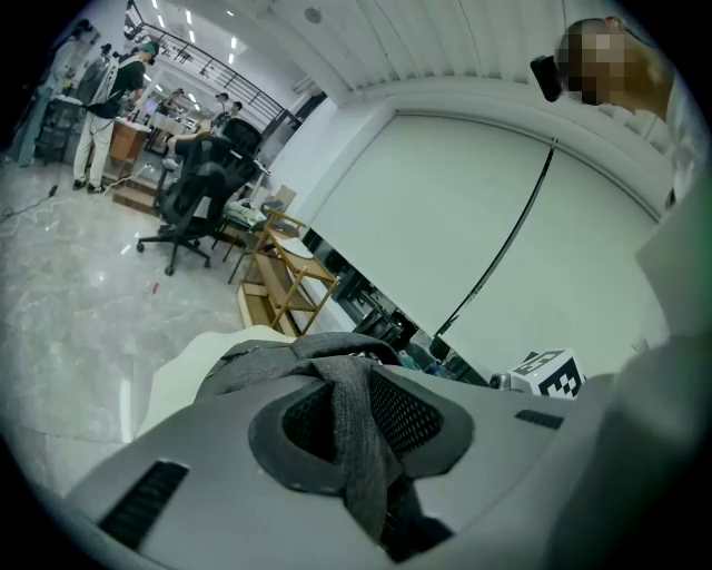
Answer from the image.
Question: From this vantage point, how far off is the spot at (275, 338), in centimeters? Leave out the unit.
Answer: 71.2

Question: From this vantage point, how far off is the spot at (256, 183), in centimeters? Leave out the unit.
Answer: 219.4

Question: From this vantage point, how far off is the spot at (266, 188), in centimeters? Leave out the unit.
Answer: 259.9

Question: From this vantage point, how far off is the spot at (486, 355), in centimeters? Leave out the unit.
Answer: 75.4

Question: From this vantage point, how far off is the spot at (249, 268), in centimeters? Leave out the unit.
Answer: 118.1

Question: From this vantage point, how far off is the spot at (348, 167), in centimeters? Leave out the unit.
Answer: 168.3

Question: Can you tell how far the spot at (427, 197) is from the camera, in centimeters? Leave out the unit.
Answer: 112.1

